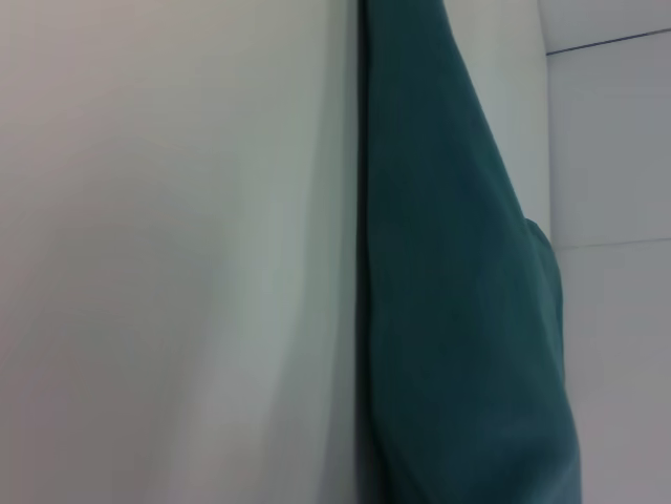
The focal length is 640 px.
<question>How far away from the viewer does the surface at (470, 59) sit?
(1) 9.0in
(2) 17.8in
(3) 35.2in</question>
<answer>2</answer>
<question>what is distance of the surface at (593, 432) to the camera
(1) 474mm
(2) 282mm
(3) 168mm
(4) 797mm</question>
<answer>4</answer>
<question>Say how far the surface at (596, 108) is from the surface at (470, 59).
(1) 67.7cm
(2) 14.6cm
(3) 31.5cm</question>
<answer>1</answer>
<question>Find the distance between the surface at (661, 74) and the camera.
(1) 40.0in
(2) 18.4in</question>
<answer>1</answer>
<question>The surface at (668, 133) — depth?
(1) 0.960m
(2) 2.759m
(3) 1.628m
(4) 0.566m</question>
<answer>1</answer>
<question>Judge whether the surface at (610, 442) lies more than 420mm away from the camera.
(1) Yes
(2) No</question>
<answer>1</answer>
